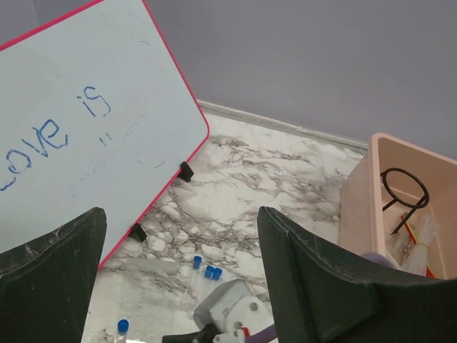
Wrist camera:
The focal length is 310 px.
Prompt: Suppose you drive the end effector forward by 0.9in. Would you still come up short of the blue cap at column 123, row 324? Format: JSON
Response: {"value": true}

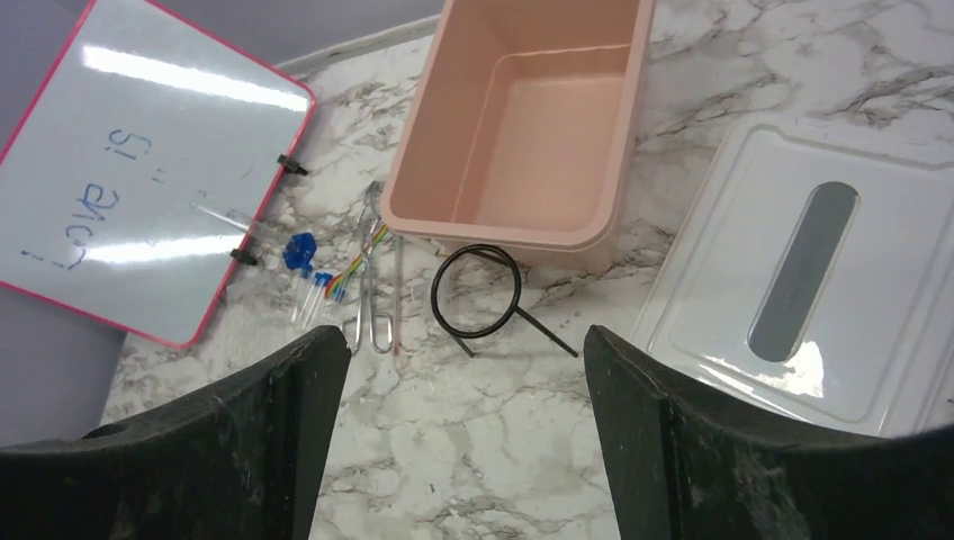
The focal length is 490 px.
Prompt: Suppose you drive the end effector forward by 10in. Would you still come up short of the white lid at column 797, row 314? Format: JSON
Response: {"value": false}

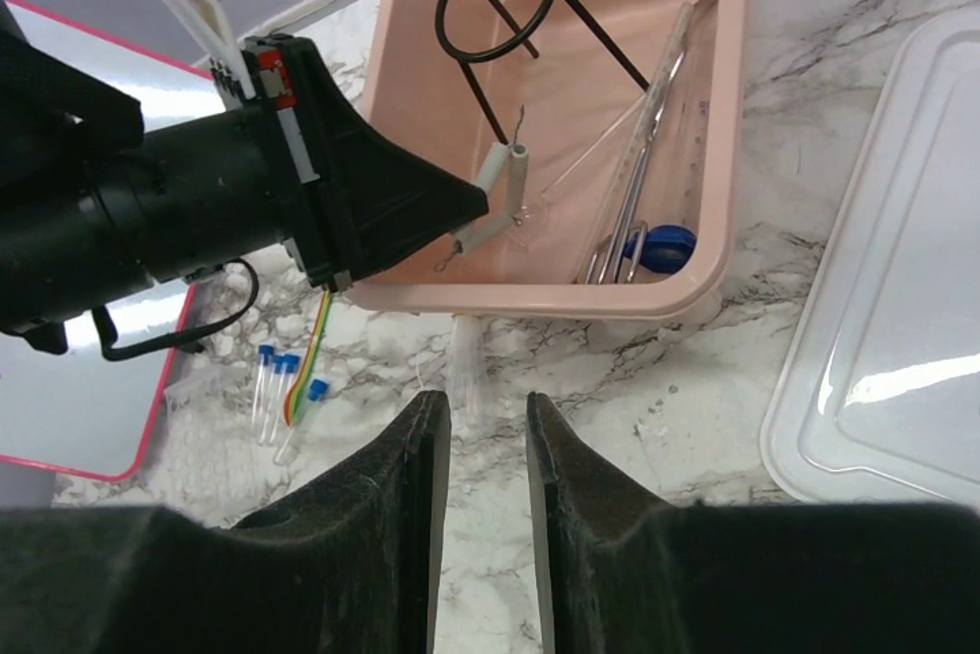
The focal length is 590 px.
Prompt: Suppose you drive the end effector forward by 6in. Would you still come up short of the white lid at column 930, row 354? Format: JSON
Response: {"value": false}

